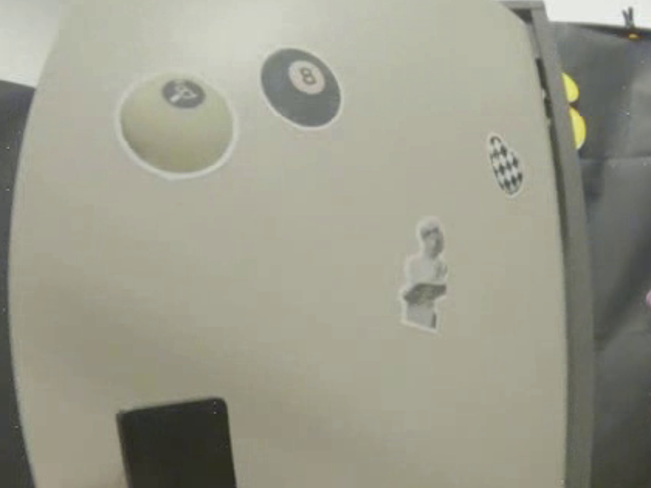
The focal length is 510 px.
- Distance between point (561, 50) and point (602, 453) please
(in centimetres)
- 95.2 cm.
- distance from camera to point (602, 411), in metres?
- 0.742 m.
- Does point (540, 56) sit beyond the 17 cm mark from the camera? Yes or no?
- Yes.
